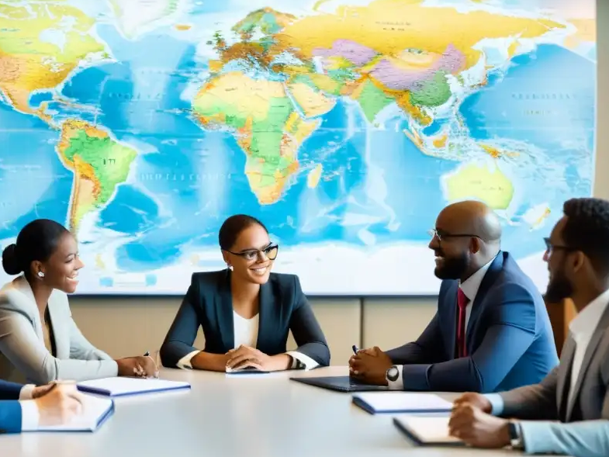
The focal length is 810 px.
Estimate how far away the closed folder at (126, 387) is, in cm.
263.1
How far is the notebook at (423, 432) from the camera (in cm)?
196.7
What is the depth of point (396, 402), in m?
2.34
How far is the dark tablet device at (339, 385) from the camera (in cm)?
271.9
